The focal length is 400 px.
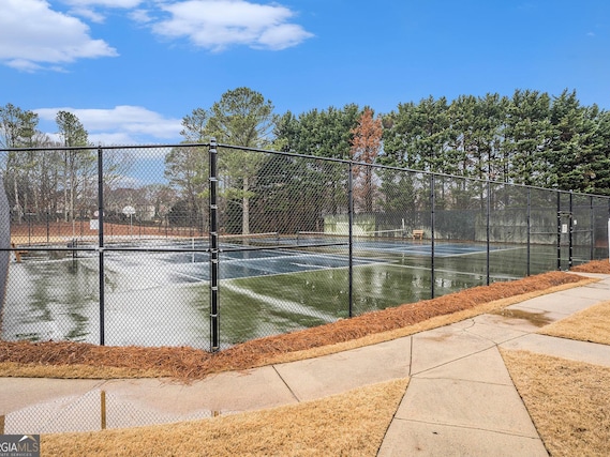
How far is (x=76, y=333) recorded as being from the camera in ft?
19.9

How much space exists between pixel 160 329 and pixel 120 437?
11.2 feet

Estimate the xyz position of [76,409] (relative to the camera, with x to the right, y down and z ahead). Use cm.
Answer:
(-190, 151, 337)

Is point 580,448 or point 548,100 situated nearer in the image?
point 580,448

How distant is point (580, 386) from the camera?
12.0 feet

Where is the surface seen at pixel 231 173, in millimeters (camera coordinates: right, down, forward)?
(-3537, -2624, 19223)

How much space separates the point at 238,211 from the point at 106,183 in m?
2.51

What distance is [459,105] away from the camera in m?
34.6

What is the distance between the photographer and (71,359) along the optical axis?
4.44m

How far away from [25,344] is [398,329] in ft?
15.7

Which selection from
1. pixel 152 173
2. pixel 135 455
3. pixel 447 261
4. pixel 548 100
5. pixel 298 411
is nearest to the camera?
pixel 135 455

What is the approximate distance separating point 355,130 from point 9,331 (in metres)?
35.2

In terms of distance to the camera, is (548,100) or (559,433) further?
(548,100)

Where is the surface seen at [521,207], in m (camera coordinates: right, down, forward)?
(13.59, -1.35, 24.69)

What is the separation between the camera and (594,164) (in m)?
26.6

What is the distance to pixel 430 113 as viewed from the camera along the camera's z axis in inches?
1385

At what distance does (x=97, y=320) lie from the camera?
685cm

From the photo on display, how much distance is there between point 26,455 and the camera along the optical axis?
2.74 metres

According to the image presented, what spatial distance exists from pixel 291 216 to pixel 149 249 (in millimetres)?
4001

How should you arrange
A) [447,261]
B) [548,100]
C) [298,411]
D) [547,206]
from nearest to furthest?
1. [298,411]
2. [447,261]
3. [547,206]
4. [548,100]

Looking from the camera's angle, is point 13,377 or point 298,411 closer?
point 298,411

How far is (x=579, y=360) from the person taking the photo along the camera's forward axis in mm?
4345

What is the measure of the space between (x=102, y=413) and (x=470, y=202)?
27.4m
